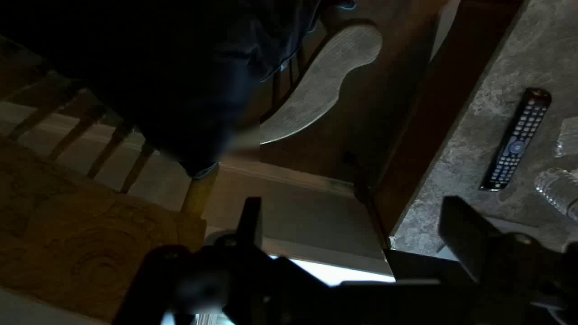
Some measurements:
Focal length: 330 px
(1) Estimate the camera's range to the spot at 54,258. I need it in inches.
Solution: Depth: 14.0 inches.
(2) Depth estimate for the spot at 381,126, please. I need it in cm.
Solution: Estimated at 123.2 centimetres.
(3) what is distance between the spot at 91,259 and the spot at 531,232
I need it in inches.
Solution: It comes to 33.7 inches.
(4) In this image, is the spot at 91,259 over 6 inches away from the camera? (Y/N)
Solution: Y.
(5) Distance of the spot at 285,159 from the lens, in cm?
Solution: The camera is 130.0 centimetres from the spot at 285,159.
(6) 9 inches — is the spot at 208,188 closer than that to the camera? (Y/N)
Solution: N.
